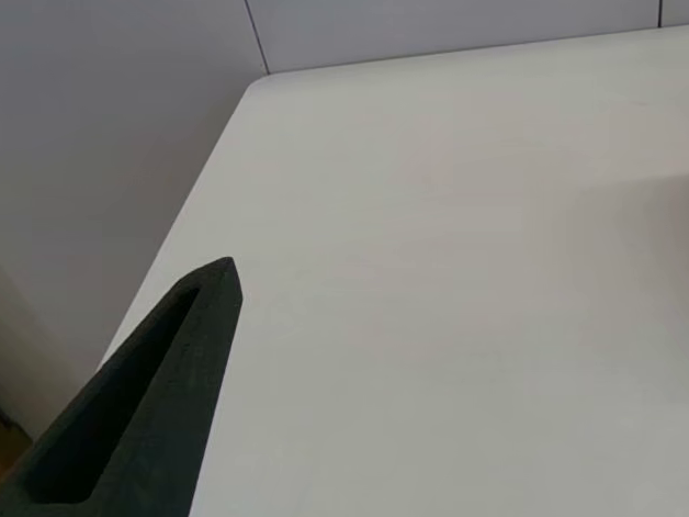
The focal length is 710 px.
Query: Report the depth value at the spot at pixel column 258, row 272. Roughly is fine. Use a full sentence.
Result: In camera coordinates, the spot at pixel column 258, row 272 has a depth of 48 centimeters.
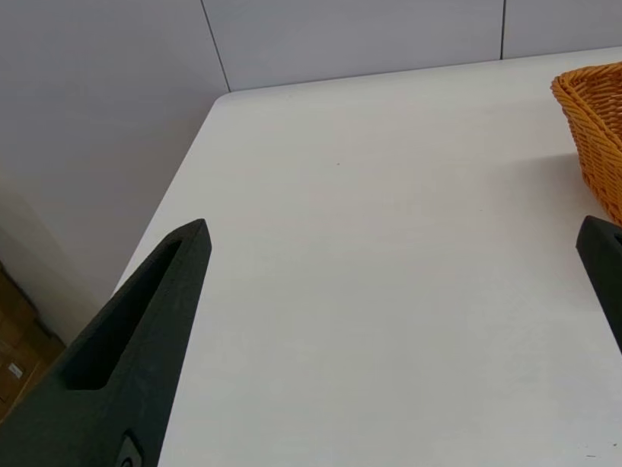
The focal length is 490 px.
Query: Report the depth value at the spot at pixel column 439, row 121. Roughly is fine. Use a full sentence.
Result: In camera coordinates, the spot at pixel column 439, row 121 has a depth of 56 centimeters.
